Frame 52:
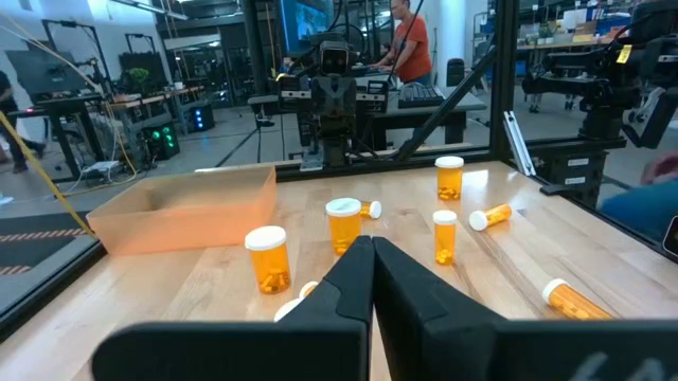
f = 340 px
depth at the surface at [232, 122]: 5.63 m
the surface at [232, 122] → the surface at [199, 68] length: 0.95 m
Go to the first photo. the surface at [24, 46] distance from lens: 3.40 m
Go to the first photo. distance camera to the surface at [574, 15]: 4.54 m
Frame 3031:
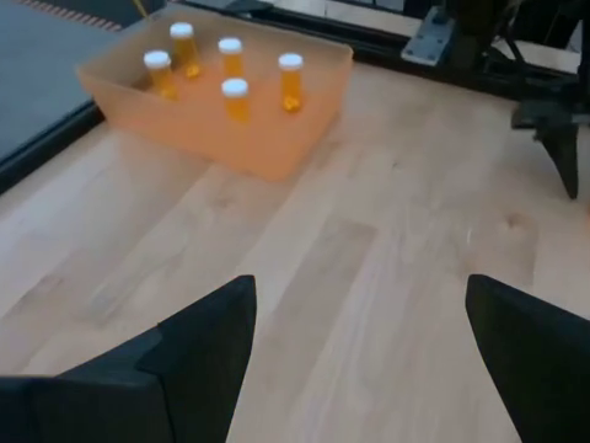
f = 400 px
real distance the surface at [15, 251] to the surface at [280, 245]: 0.23 m
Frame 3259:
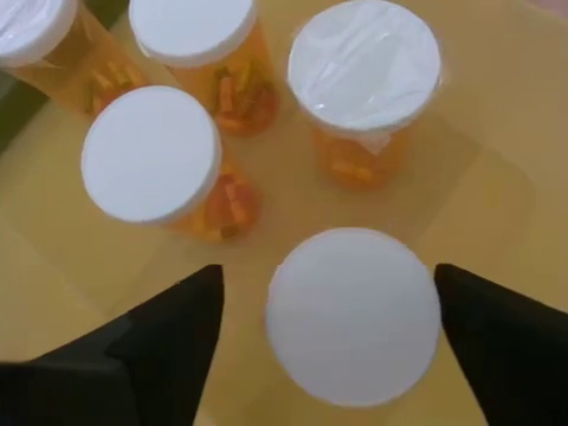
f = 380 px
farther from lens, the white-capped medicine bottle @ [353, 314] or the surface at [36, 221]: the surface at [36, 221]
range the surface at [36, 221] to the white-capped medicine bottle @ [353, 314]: 0.18 m
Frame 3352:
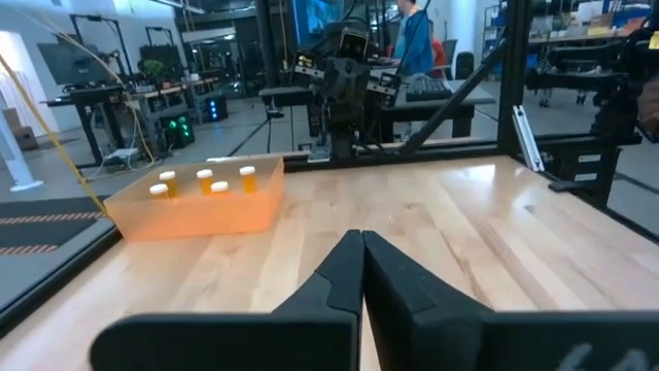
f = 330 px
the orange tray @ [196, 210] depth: 0.49 m
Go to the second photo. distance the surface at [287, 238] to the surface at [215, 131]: 0.13 m
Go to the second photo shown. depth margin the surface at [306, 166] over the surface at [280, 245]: 0.07 m
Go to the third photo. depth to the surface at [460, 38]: 0.18 m
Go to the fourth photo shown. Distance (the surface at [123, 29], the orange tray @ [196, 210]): 4.59 m
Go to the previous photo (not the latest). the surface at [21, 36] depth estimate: 0.14 m
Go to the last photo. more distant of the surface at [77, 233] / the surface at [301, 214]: the surface at [77, 233]
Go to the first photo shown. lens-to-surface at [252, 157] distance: 3.91 m
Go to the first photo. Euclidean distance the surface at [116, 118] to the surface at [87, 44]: 0.90 m
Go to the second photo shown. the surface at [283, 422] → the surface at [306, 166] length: 0.25 m
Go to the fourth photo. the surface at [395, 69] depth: 0.56 m
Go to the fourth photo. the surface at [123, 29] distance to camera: 3.95 m
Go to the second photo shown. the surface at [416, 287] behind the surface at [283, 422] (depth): 0.06 m
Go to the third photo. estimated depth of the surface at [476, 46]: 0.18 m
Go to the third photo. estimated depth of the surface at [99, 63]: 0.17 m
